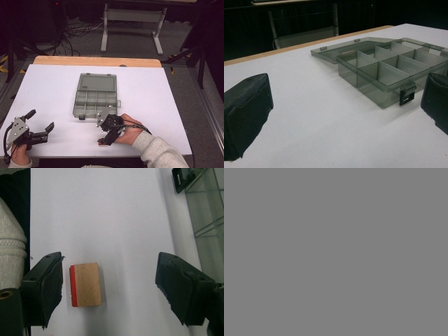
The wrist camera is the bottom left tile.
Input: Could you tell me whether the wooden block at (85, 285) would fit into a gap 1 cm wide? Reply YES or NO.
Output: NO.
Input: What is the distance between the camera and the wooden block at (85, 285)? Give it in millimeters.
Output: ~124 mm.
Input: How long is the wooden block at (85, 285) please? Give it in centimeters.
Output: ~3.4 cm.
